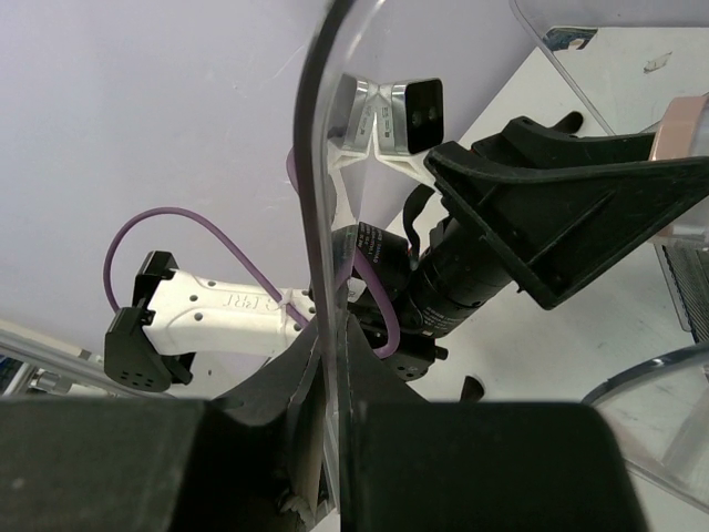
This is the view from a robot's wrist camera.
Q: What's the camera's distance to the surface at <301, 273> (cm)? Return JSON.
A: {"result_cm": 89.3}
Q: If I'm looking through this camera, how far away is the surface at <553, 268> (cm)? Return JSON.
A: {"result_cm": 21.1}
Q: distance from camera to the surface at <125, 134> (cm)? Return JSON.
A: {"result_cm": 68.8}
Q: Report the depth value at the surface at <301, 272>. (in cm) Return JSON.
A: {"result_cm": 89.2}
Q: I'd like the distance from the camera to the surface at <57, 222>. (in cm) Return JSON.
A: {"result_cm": 73.0}
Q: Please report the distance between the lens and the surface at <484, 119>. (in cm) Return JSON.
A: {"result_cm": 76.9}
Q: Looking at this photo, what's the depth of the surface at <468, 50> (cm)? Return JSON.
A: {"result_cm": 75.7}
